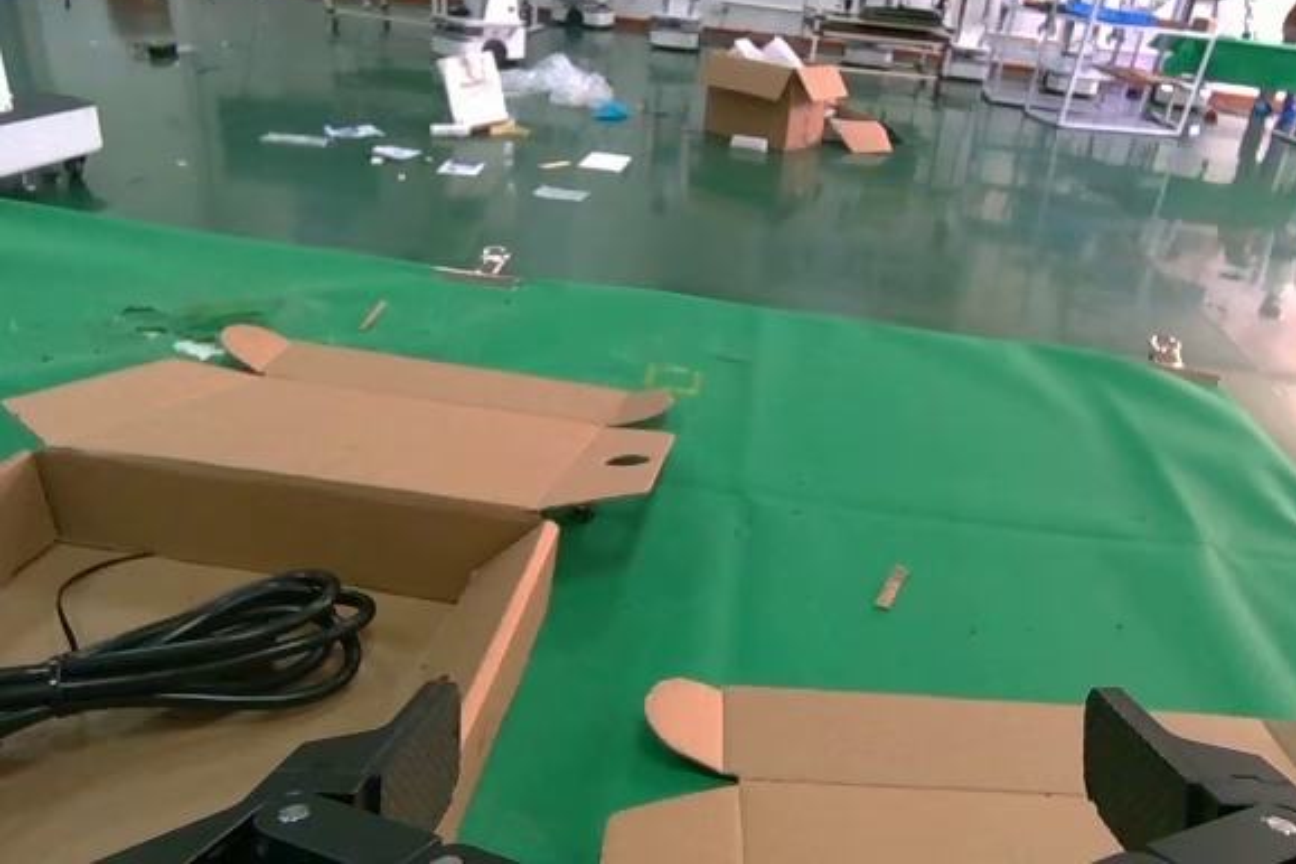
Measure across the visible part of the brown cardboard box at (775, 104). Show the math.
Physical size ≈ 55.8 cm
Endpoints: (709, 95), (824, 111)
Size in the image = sqrt((824 - 709)^2 + (111 - 95)^2) = 116 px
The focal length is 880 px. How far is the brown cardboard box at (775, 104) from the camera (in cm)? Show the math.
Depth = focal length * physical size / size in the image = 880 * 55.8 / 116 = 423.3 cm
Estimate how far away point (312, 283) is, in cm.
70.8
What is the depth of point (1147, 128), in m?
5.139
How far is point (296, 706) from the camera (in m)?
0.343
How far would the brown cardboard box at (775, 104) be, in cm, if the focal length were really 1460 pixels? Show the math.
Depth = focal length * physical size / size in the image = 1460 * 55.8 / 116 = 702.3 cm
